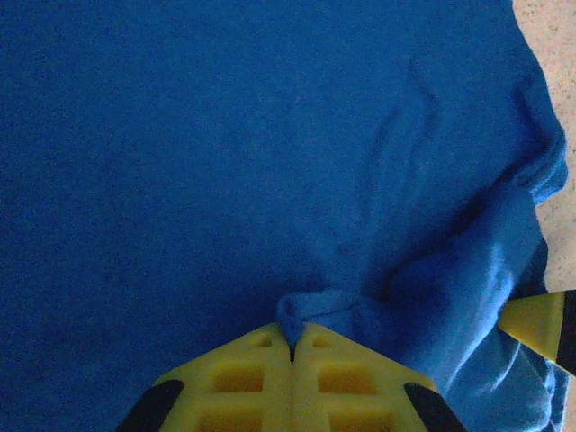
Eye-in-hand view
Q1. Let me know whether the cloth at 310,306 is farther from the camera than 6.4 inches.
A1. Nope

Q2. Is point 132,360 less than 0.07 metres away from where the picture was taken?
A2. Nope

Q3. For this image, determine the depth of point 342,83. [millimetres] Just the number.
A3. 142

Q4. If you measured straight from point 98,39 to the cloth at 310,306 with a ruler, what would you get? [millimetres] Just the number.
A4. 108

